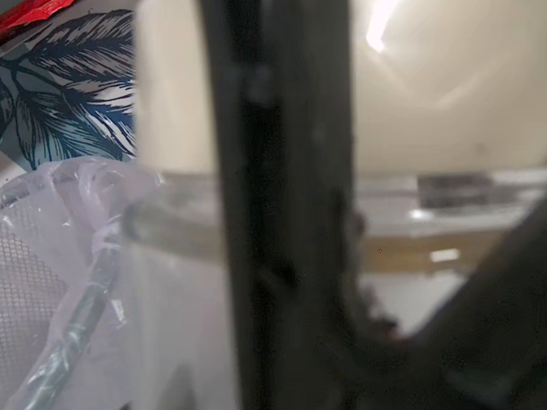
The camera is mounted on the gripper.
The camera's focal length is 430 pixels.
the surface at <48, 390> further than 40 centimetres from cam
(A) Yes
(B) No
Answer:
(B) No
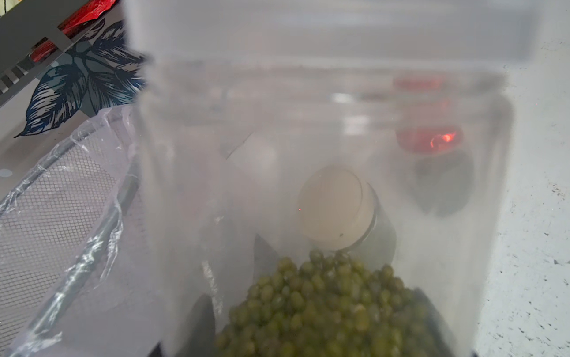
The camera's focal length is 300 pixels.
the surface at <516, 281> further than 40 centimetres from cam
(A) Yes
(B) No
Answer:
(B) No
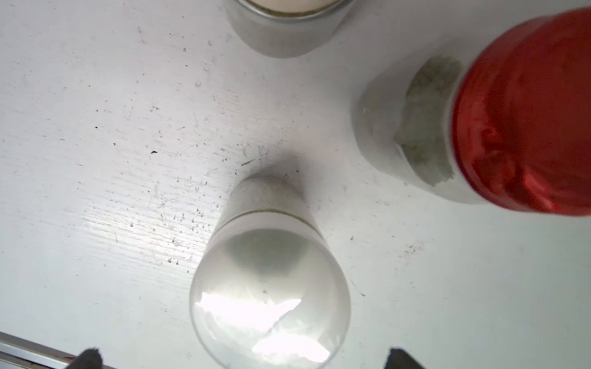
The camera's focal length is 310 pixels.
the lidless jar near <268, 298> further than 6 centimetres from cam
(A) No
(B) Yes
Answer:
(B) Yes
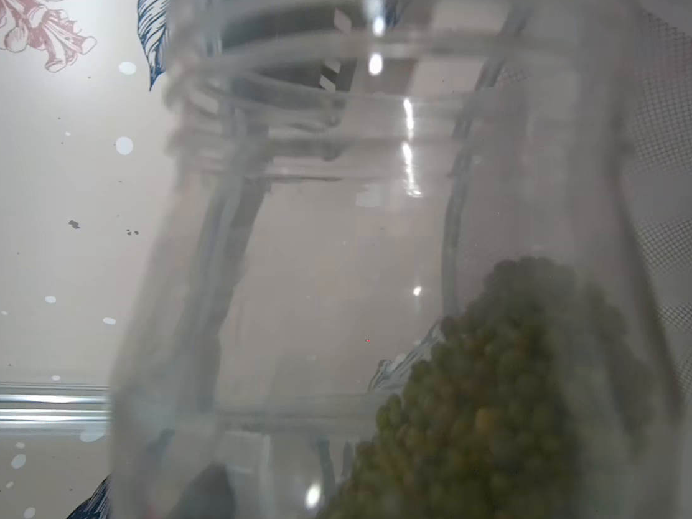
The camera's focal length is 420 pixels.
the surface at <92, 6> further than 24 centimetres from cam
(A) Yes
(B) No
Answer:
(A) Yes
